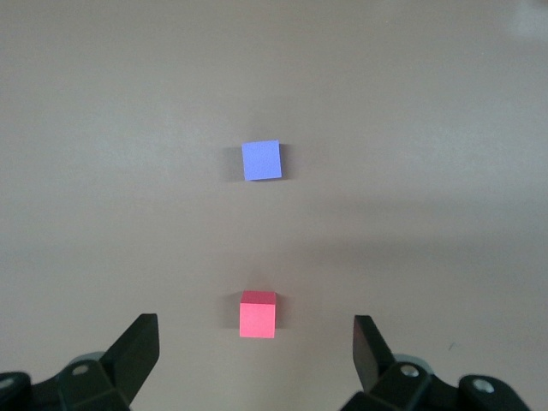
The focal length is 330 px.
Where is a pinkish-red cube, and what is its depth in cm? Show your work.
Position in the image: (258, 314)
Edges: (256, 338), (258, 291)
Size in pixels = sqrt((258 - 256)^2 + (338 - 291)^2) = 47 px
Actual size ≈ 8.2 cm
Depth = focal length * actual size / size in pixels = 330 * 8.2 / 47 = 57.6 cm
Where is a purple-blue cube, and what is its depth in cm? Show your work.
Position in the image: (260, 161)
Edges: (260, 141), (263, 179)
Size in pixels = sqrt((263 - 260)^2 + (179 - 141)^2) = 38 px
Actual size ≈ 6.1 cm
Depth = focal length * actual size / size in pixels = 330 * 6.1 / 38 = 53.0 cm
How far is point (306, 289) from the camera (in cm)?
62.6
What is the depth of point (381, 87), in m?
0.58
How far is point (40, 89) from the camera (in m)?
0.58
